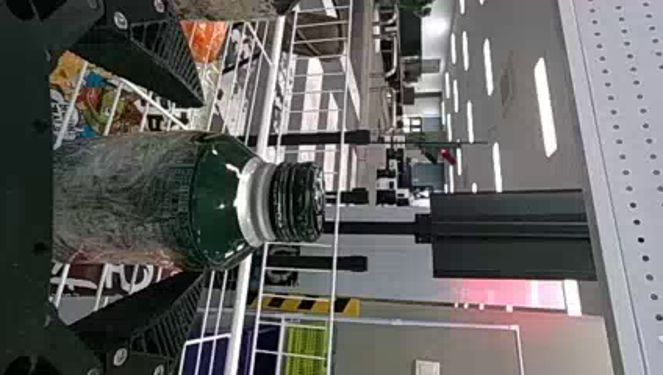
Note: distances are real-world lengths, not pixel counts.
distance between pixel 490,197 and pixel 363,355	1115mm
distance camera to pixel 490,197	1283mm
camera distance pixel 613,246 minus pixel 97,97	-88mm
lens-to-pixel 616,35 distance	359mm
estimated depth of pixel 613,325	282mm
